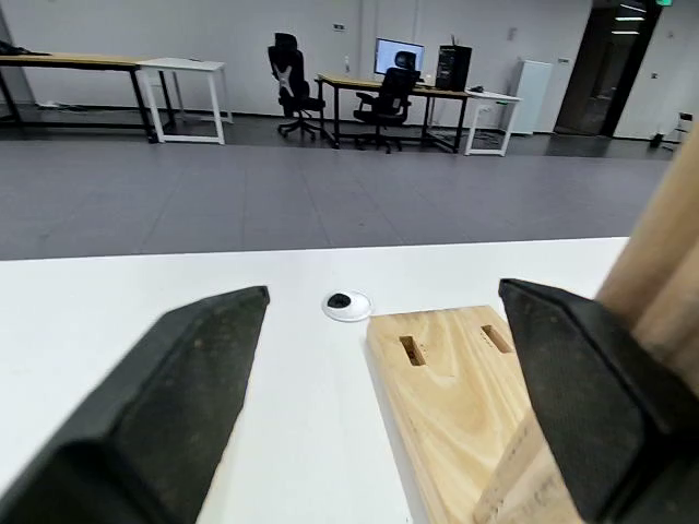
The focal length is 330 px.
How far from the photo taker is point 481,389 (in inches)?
9.54

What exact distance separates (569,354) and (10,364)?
0.393 meters

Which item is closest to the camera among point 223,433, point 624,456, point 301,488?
point 624,456

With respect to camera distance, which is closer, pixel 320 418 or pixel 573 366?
pixel 573 366

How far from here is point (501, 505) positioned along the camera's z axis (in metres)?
0.143

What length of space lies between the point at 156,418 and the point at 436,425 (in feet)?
0.650

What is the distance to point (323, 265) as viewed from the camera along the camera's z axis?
1.387ft

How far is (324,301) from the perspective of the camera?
36.5 centimetres

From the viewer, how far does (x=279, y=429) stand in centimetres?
24.0

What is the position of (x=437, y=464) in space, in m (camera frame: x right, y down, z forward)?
(0.046, 0.110, 0.197)

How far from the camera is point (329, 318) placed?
342 millimetres

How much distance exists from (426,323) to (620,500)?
0.808 ft

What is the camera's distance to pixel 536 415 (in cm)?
7.9

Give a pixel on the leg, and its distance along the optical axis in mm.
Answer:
[654, 250], 70 mm

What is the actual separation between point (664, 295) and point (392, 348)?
0.711ft

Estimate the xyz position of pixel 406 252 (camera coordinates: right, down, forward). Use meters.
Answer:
(0.066, -0.039, 0.468)

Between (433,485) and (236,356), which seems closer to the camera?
(236,356)

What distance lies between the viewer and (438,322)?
299 mm
